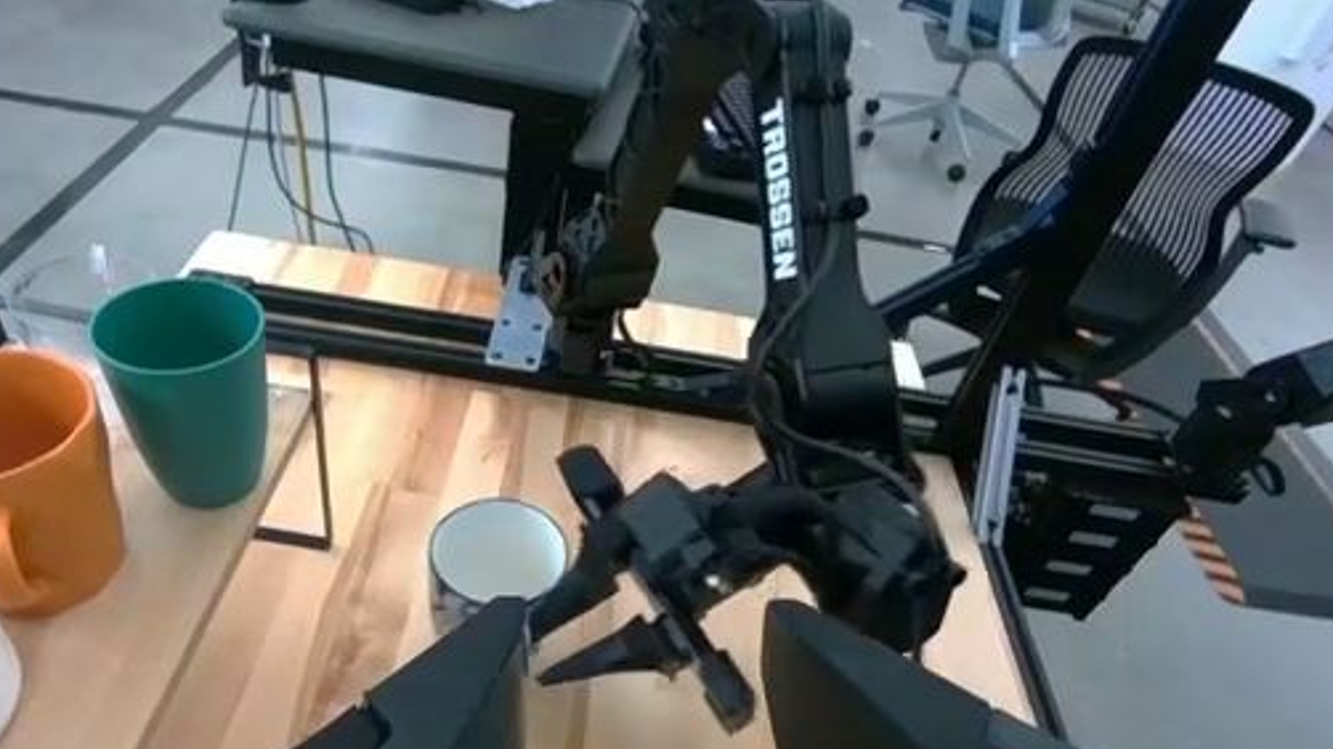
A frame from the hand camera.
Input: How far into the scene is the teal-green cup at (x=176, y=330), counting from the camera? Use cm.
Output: The camera is 44.8 cm from the teal-green cup at (x=176, y=330).
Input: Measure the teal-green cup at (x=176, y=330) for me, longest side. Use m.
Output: Approximately 0.115 m.
